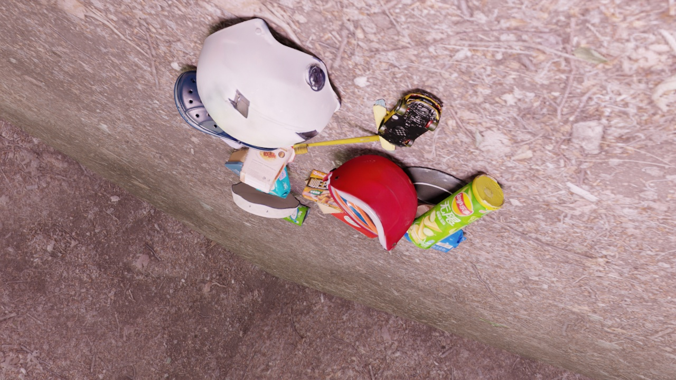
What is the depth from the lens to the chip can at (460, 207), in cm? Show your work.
Opposite edges: (411, 242), (499, 184)
True span across the line of sight ~ 21.0 cm
Apparent span = sqrt((499 - 411)**2 + (242 - 184)**2) = 105 px
Focal length ~ 480 px
Depth = focal length * true span / apparent span = 480 * 21.0 / 105 = 96.0 cm
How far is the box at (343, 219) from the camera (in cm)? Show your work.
Opposite edges: (317, 203), (377, 235)
True span across the line of sight ~ 20.2 cm
Apparent span = sqrt((377 - 317)**2 + (235 - 203)**2) = 68 px
Depth = focal length * true span / apparent span = 480 * 20.2 / 68 = 142.6 cm
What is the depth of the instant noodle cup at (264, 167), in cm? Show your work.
Opposite edges: (245, 158), (293, 158)
True span across the line of sight ~ 11.5 cm
Apparent span = 293 - 245 = 48 px
Depth = focal length * true span / apparent span = 480 * 11.5 / 48 = 115.0 cm
